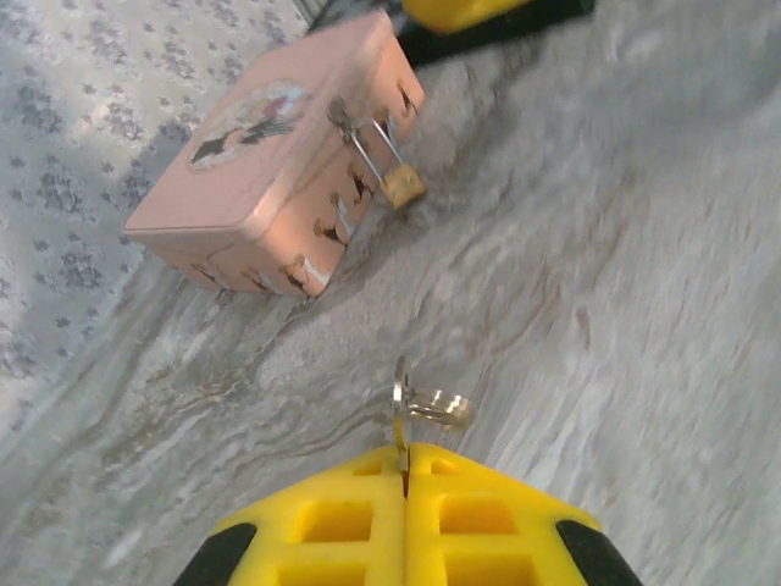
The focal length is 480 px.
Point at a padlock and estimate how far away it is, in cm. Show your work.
Position in the image: (403, 186)
Opposite edges: (339, 98), (412, 200)
Apparent span = √((412 - 339)² + (200 - 98)²) = 125 px
Actual span ≈ 9.4 cm
Distance = focal length · actual span / apparent span = 480 · 9.4 / 125 = 36.1 cm
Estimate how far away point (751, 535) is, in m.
0.17
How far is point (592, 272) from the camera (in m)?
0.26
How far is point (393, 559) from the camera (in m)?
0.06
